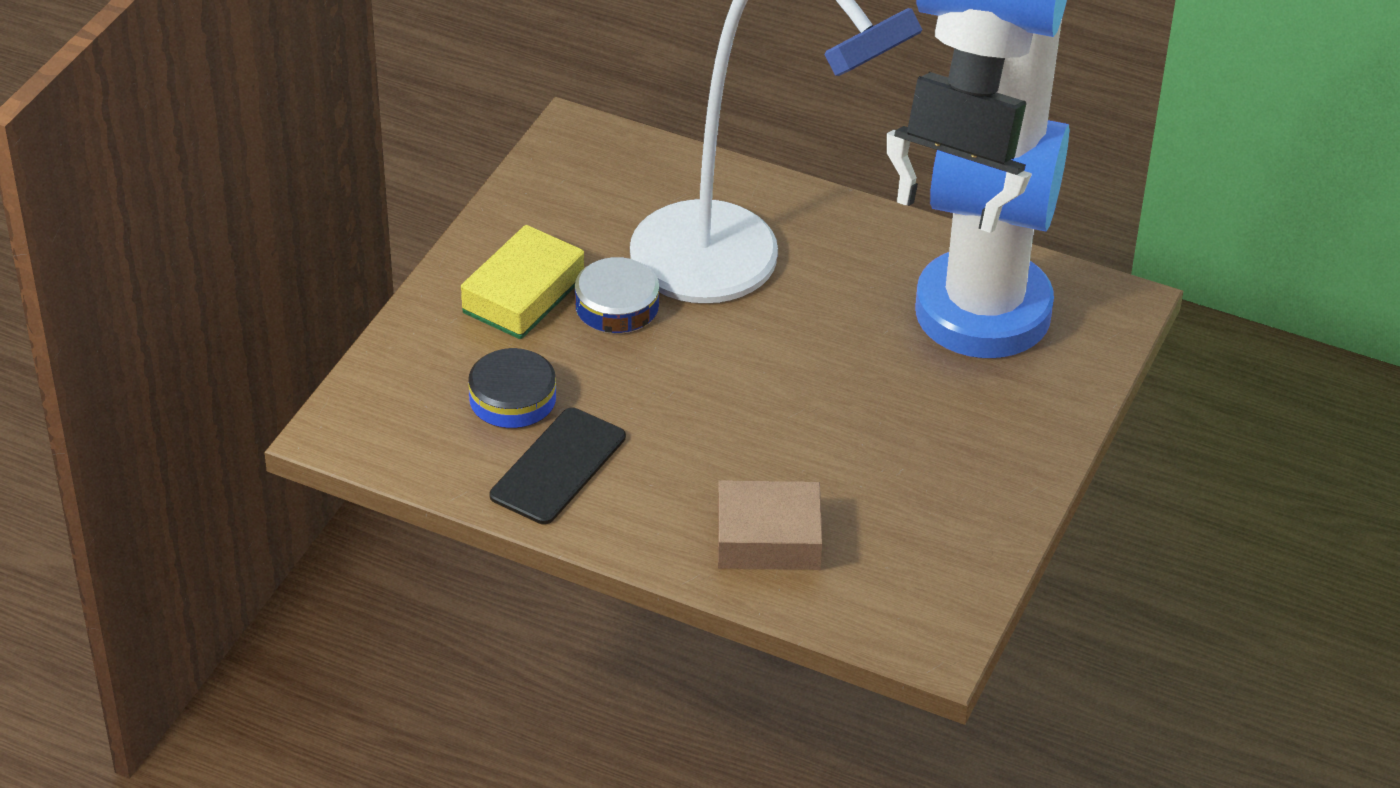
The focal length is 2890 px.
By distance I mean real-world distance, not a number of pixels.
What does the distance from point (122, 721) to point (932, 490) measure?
1016 millimetres

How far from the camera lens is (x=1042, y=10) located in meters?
2.347

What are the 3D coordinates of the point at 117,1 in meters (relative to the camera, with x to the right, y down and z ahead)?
(-0.557, -0.375, 2.767)

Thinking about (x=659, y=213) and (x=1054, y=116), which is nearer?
(x=659, y=213)

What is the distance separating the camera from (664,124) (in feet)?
13.621

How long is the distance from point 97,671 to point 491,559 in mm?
558

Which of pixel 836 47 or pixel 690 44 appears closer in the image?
pixel 836 47

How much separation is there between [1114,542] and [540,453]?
1.043 meters

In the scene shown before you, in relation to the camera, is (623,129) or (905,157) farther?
(623,129)

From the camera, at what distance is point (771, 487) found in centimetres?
271.7

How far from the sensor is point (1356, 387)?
3784 mm

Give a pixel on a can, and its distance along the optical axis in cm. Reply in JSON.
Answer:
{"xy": [617, 295], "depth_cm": 290.8}

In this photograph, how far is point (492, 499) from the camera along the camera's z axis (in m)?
2.744

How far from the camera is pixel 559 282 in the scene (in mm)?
2932

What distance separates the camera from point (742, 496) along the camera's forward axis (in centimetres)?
270.8

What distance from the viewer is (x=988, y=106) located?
7.938ft

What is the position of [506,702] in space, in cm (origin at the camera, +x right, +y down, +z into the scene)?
(-22.6, 36.0, 337.7)

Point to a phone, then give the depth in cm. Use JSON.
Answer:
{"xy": [557, 465], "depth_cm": 277.3}

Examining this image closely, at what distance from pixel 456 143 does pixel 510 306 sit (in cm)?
126.2
